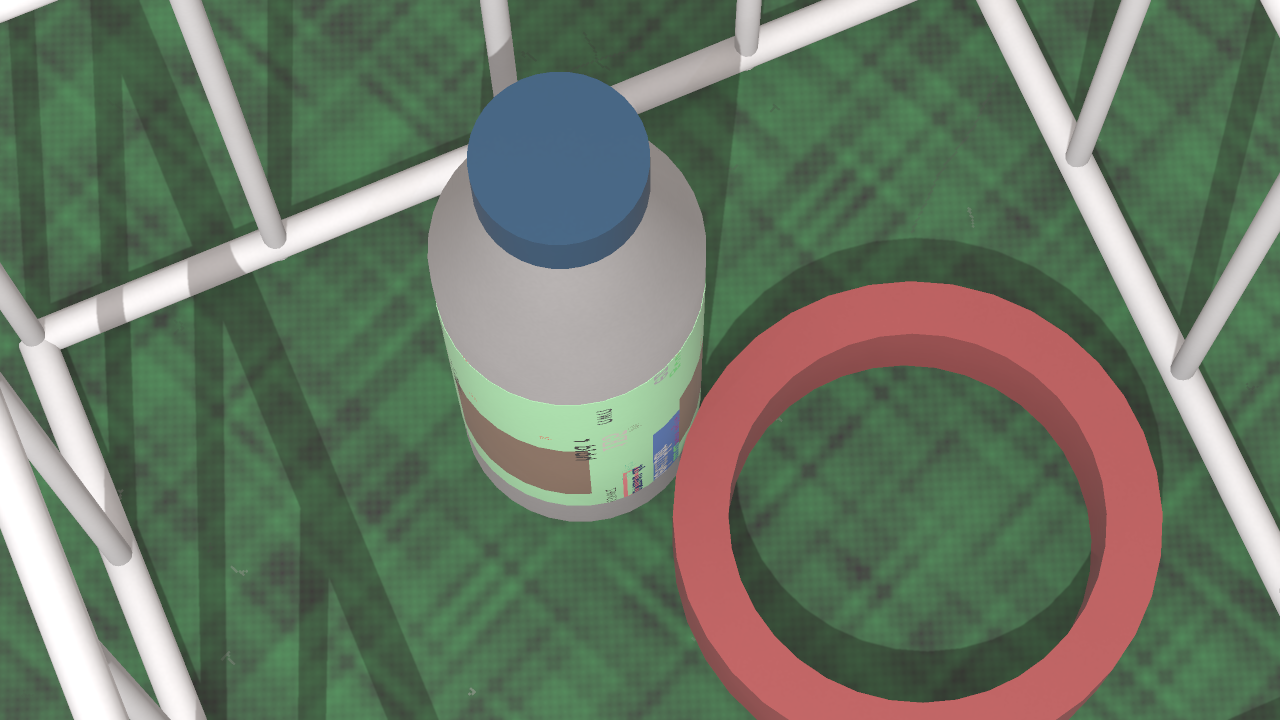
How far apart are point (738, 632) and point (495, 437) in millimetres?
64

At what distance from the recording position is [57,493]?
59.7 cm

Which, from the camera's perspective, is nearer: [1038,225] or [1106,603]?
[1106,603]

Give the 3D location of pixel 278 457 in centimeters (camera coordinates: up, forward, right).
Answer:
(-2.0, 67.4, -7.6)

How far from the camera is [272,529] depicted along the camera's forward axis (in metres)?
0.670

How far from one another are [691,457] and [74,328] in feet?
0.439

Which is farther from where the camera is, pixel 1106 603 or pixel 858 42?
pixel 858 42

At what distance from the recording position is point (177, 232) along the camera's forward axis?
2.255ft

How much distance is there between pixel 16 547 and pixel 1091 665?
237mm

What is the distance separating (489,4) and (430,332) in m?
0.100

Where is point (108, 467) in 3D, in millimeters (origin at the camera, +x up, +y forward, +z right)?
(-23, 673, -112)

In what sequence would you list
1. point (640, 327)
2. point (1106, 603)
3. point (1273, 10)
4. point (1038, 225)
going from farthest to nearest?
point (1038, 225), point (1106, 603), point (640, 327), point (1273, 10)

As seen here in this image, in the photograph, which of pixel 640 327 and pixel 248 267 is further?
pixel 248 267

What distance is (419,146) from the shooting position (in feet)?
2.271

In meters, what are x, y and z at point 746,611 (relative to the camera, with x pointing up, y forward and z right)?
(-0.050, 0.640, 0.021)

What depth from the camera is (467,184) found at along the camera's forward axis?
0.553m

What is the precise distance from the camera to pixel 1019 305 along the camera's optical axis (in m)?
0.682

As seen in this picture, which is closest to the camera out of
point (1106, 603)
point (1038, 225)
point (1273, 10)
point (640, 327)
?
point (1273, 10)

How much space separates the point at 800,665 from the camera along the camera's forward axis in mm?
637

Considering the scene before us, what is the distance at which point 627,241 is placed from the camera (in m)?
0.540

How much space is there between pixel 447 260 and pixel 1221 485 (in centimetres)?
19.0

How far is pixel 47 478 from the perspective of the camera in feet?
1.921

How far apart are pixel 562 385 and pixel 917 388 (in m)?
0.132
